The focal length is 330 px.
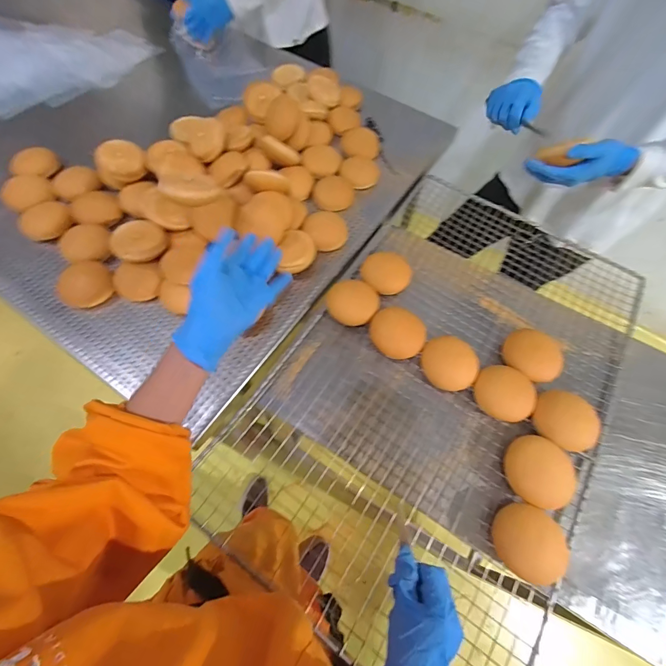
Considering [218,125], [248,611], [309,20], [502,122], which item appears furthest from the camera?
[309,20]

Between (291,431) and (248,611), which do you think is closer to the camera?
(248,611)

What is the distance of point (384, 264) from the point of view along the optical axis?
0.673 m

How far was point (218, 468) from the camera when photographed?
1.725 ft

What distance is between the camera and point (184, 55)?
101.4 centimetres

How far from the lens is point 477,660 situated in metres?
0.429

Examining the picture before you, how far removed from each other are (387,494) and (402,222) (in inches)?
39.00

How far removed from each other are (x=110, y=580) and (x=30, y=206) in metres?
0.808

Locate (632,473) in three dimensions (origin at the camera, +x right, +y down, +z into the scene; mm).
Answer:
(501, 236, 560)

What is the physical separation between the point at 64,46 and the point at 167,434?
141.5 centimetres

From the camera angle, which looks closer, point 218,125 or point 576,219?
point 218,125

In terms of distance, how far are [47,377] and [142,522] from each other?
1676 mm

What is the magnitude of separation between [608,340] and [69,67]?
160.3 centimetres

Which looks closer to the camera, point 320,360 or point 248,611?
point 248,611

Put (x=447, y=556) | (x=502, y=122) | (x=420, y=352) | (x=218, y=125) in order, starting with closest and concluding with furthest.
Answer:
(x=447, y=556) < (x=420, y=352) < (x=502, y=122) < (x=218, y=125)

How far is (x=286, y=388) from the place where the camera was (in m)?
0.603

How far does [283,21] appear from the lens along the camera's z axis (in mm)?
1080

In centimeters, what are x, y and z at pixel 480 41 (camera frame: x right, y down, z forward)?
(57.9, -114.5, 131.4)

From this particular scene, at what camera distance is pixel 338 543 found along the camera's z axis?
0.492 m

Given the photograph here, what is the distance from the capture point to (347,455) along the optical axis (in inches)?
21.55

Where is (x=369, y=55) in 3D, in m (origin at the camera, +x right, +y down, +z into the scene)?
(0.164, -1.243, 1.500)

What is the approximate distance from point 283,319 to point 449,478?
0.408 meters

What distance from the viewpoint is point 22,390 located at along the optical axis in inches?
60.34
